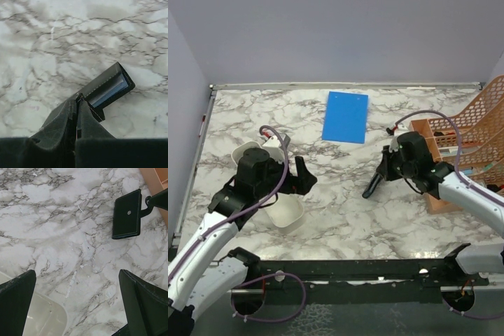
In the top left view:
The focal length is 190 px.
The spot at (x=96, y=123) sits 10 cm from the camera.
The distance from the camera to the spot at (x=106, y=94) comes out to 18 cm.
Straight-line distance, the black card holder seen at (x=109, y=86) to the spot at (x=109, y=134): 10 cm.
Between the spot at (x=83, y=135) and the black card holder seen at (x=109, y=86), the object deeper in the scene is the black card holder seen at (x=109, y=86).
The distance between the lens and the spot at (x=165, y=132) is 23 cm.
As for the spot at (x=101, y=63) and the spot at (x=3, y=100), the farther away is the spot at (x=3, y=100).
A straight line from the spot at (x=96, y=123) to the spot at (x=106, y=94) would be 9 cm long.
